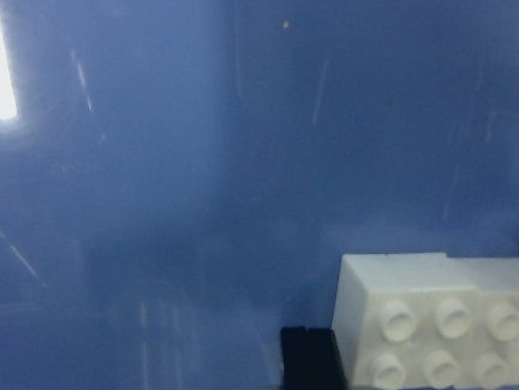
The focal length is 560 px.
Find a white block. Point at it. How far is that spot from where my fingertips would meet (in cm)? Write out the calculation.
Where the fingertips would meet: pixel (305, 363), depth ≈ 16.0 cm
White block: pixel (436, 320), depth ≈ 14.6 cm
Forward = object depth - fingertip depth = 14.6 - 16.0 = -1.4 cm
Right of the fingertips ≈ 3.3 cm
Down from the fingertips ≈ -1.6 cm
Total distance = √(forward² + right² + down²) = √((-1.4)² + 3.3² + (-1.6)²) = 3.9 cm
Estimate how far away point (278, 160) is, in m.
0.147
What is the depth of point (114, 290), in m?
0.149
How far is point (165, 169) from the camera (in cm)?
14.1
